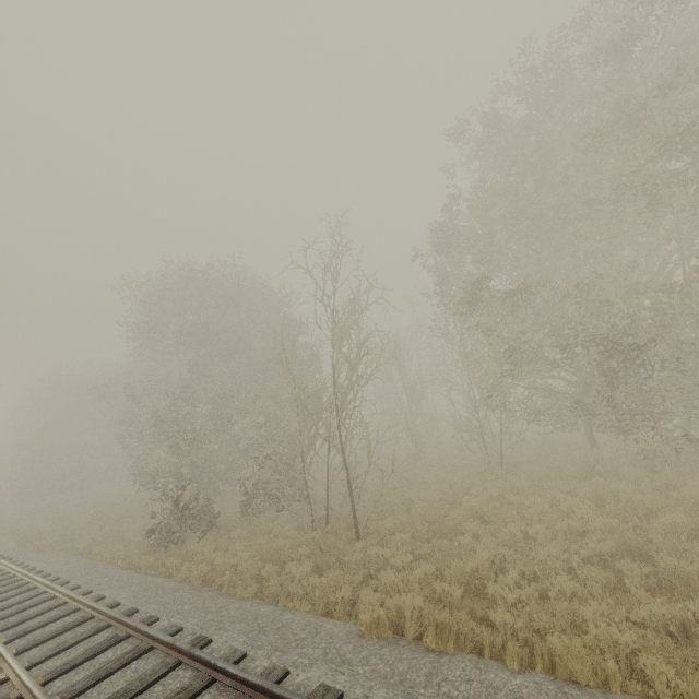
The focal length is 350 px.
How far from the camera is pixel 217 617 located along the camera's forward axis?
7.15m

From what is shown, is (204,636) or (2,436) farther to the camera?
(2,436)

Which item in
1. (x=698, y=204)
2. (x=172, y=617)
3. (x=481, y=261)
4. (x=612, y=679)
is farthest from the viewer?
(x=481, y=261)

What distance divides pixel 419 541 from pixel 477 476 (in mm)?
6074

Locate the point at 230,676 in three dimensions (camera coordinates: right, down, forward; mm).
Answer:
(-1666, 4599, 4914)

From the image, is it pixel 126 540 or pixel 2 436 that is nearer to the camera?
pixel 126 540

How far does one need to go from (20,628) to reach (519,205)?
2014 centimetres

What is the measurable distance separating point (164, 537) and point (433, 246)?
17132mm

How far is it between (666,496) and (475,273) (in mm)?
11219

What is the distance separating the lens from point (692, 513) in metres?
8.22

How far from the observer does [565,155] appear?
44.3 ft

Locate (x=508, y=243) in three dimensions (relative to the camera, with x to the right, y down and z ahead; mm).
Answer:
(7708, -5165, 16953)

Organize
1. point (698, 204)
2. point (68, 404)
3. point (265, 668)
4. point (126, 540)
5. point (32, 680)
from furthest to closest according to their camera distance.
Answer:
point (68, 404) → point (126, 540) → point (698, 204) → point (32, 680) → point (265, 668)

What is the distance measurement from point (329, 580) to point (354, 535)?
3894 mm

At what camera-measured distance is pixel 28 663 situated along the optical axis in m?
6.44

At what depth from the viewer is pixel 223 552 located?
12.3 metres

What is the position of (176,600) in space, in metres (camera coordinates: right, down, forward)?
(-4.13, 5.98, 8.34)

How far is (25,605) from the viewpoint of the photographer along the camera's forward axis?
9344 mm

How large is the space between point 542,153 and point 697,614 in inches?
554

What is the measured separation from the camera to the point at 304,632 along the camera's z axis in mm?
6059

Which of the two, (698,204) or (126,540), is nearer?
(698,204)

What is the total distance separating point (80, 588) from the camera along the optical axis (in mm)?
10031

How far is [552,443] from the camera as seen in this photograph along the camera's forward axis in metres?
18.1
